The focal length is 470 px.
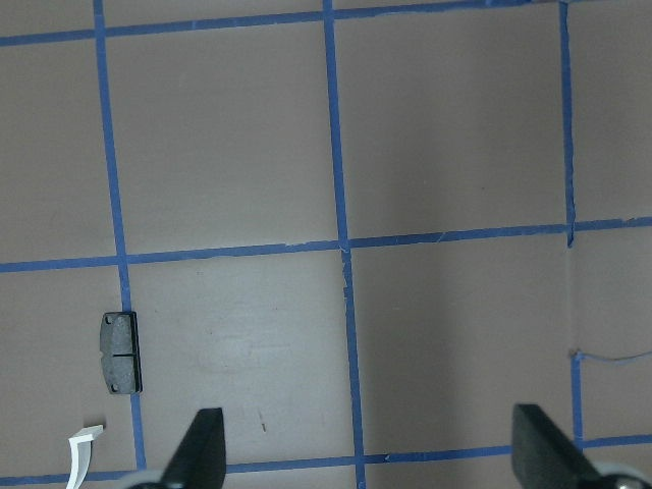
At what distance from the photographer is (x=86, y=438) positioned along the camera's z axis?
49.9 centimetres

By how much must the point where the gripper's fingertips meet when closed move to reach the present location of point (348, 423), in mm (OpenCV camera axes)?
(10, 137, 359)

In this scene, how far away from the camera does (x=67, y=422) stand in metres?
0.520

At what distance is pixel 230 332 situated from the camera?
513 mm

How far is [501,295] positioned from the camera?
50.9cm

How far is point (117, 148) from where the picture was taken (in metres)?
0.502

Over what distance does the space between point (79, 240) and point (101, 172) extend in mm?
77

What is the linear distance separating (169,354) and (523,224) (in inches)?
15.99

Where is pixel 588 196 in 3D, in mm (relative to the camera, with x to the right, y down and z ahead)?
(276, -54, 502)

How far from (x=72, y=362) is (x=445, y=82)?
1.646ft

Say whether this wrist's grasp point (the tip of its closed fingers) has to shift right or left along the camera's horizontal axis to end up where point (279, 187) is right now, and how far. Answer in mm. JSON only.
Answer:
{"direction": "left", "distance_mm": 65}

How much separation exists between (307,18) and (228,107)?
0.404 feet

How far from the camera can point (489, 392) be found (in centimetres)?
51.6

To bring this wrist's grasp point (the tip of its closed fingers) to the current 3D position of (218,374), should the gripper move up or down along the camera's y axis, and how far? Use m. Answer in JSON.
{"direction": "down", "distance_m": 0.082}

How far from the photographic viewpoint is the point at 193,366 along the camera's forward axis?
1.692 feet

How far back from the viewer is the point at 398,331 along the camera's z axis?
512 millimetres

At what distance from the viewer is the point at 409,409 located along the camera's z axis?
0.518m

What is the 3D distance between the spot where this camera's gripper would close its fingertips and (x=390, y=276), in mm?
353

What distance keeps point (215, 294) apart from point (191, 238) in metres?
0.066

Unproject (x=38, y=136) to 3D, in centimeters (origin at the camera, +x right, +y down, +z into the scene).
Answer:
(-30.9, -11.8, 50.1)

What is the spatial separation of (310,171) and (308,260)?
95 millimetres

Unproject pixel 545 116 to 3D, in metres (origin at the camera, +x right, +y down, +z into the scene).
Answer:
(0.228, -0.137, 0.497)
